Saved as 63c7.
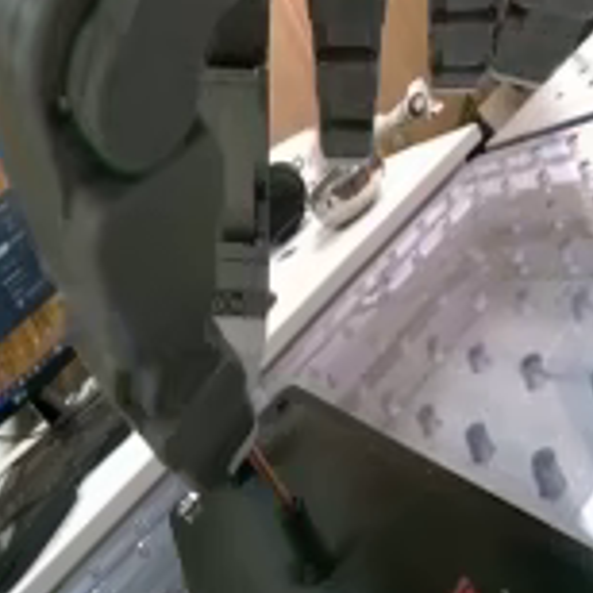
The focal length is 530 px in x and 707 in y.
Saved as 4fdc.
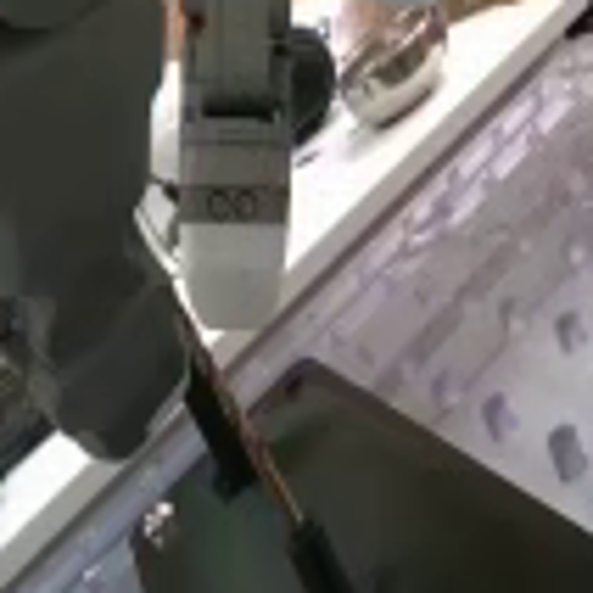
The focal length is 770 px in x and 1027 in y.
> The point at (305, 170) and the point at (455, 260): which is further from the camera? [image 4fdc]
the point at (305, 170)
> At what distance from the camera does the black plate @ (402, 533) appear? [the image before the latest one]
12.8 cm
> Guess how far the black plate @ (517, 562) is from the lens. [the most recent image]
12.9 cm
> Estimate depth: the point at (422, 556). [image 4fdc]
14.6 cm
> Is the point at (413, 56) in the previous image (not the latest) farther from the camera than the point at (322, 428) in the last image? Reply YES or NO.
YES
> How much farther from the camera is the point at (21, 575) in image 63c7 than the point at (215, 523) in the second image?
32.0 cm
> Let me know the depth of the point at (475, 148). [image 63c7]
72.0 cm
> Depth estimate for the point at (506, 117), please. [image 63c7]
241.0 cm
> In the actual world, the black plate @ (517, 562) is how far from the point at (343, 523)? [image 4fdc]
4.9 cm
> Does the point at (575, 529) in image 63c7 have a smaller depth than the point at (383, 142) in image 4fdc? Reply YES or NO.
YES
